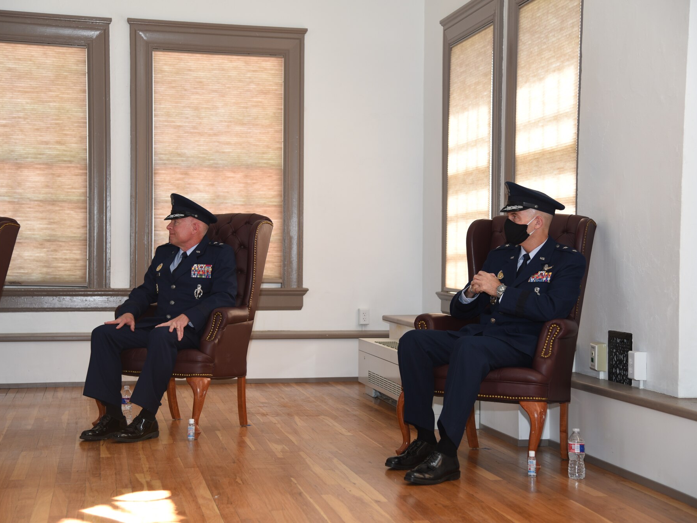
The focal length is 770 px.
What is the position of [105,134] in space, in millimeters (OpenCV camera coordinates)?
(-1773, -923, 5582)

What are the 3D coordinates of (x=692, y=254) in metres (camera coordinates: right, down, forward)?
(1.37, -0.03, 3.07)

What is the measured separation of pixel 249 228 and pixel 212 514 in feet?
6.53

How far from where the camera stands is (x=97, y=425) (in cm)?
381

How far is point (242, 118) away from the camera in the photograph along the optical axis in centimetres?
583

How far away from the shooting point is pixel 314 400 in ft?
16.6

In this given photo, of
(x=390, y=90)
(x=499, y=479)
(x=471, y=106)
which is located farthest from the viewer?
(x=390, y=90)

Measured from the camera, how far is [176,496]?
2851 mm

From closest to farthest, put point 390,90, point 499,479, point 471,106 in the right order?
1. point 499,479
2. point 471,106
3. point 390,90

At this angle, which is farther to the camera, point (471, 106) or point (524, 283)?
point (471, 106)

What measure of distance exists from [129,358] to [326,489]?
145 cm

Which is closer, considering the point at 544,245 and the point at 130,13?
the point at 544,245

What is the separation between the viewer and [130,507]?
2708 mm

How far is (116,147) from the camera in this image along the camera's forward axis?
5.63 meters

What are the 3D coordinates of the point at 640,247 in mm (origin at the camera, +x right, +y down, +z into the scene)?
(1257, -62, 3313)

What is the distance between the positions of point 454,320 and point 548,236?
0.63 metres

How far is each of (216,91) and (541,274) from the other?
335cm

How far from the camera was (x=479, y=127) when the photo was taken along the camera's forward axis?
502 cm

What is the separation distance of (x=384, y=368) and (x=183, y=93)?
258cm

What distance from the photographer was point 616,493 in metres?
2.97

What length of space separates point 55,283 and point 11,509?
3.11 metres

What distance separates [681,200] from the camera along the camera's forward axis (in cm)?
306

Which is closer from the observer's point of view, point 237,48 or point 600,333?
point 600,333
